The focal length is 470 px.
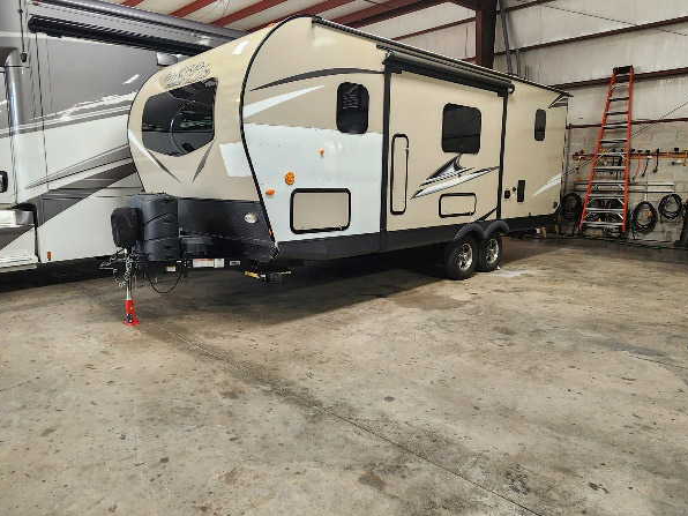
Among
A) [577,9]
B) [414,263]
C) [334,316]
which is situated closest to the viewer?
[334,316]

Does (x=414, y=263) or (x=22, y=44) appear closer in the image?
(x=22, y=44)

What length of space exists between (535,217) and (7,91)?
724 cm

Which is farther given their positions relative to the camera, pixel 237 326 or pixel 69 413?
pixel 237 326

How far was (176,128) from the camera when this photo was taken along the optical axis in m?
4.75

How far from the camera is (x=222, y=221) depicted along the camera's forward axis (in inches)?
170

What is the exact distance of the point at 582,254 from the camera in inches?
361

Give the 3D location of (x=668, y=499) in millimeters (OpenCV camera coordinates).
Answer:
(1372, 1036, 2335)

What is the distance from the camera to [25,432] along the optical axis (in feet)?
7.76

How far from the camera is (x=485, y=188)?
643 cm

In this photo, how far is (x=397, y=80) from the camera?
4862 mm

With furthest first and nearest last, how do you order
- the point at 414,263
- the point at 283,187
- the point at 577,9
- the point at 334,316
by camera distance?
1. the point at 577,9
2. the point at 414,263
3. the point at 334,316
4. the point at 283,187

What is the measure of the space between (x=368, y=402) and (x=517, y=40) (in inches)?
451

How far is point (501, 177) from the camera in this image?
668cm

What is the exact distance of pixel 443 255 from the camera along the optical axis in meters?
6.30

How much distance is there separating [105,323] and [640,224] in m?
11.0

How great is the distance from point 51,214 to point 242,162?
8.90 ft

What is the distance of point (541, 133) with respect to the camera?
7.39 metres

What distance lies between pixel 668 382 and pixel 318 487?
2.69 meters

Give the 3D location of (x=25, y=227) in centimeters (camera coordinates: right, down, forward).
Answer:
(-351, -33, 470)

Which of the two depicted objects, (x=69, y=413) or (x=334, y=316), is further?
(x=334, y=316)

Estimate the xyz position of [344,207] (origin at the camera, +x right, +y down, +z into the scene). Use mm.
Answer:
(-33, -494, 4498)

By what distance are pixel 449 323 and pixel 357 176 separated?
5.36ft
